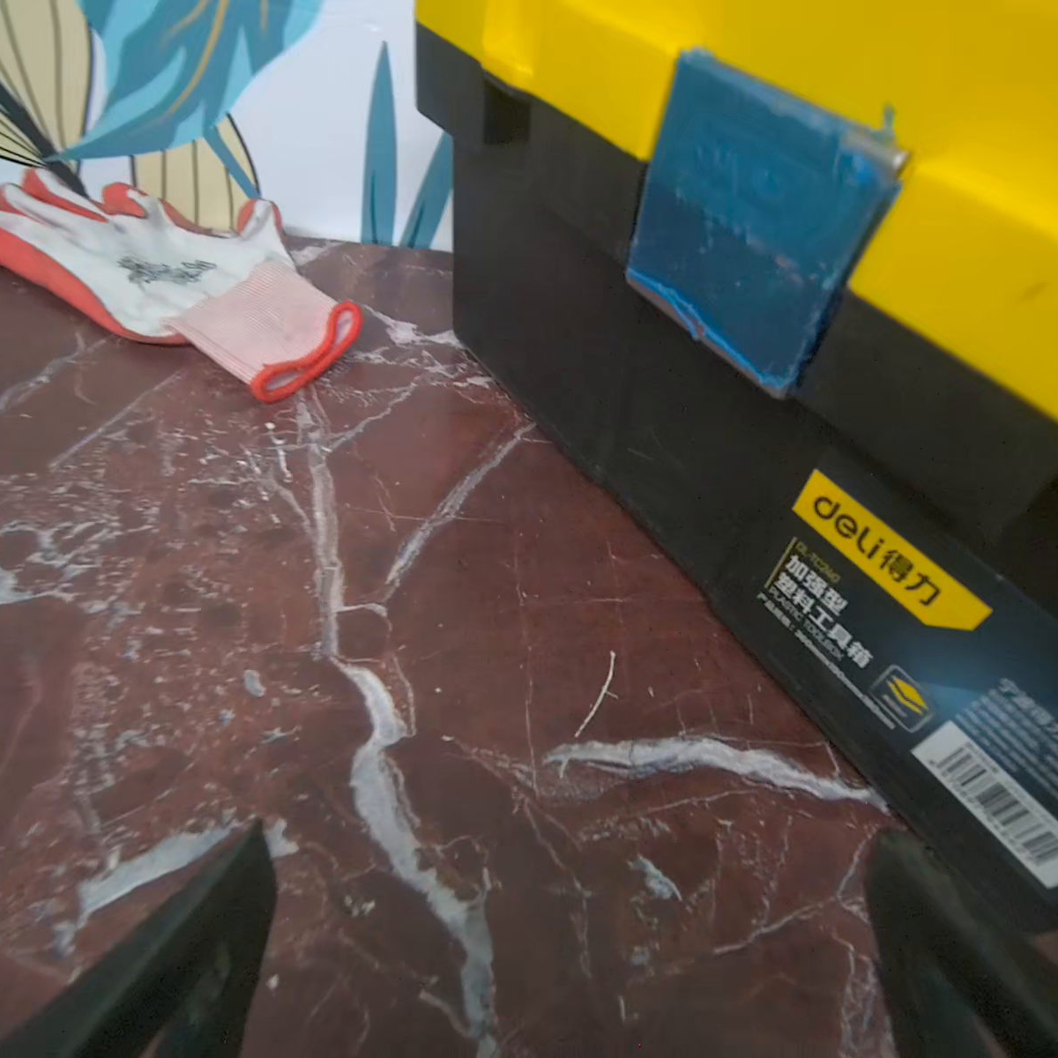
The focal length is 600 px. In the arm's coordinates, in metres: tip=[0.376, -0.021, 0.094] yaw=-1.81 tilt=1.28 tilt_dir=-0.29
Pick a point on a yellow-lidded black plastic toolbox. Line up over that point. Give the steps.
Yellow-lidded black plastic toolbox: pixel (1018, 273)
Spot straight below the gripper: (517, 981)
Gap right in the image ~ 0.071 m
Gap up in the image ~ 0.074 m
Image right, in the arm's axes = (cos(yaw), sin(yaw)) = (cos(-1.81), sin(-1.81)) = (-0.237, -0.972)
Image up, in the arm's axes = (-sin(yaw), cos(yaw)) = (0.972, -0.237)
Move = gap right * image right + gap up * image up = 0.071 * (-0.237, -0.972) + 0.074 * (0.972, -0.237) = (0.055, -0.087) m
New position = tip + move = (0.376, -0.021) + (0.055, -0.087) = (0.431, -0.108) m
Length of the move = sqrt(0.055**2 + (-0.087)**2) = 0.103 m
Lined up already (within 0.02 m)? 0.103 >= 0.02, so no
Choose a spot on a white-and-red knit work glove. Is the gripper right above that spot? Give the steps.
White-and-red knit work glove: pixel (147, 264)
Spot straight below the gripper: (517, 981)
Gap right in the image ~ -0.212 m
Gap up in the image ~ 0.267 m
Image right, in the arm's axes = (cos(yaw), sin(yaw)) = (cos(-1.81), sin(-1.81)) = (-0.237, -0.972)
Image up, in the arm's axes = (-sin(yaw), cos(yaw)) = (0.972, -0.237)
Move = gap right * image right + gap up * image up = -0.212 * (-0.237, -0.972) + 0.267 * (0.972, -0.237) = (0.310, 0.143) m
New position = tip + move = (0.376, -0.021) + (0.310, 0.143) = (0.686, 0.122) m
Length of the move = sqrt(0.310**2 + 0.143**2) = 0.341 m
Lined up (within 0.02 m)? 0.341 >= 0.02, so no
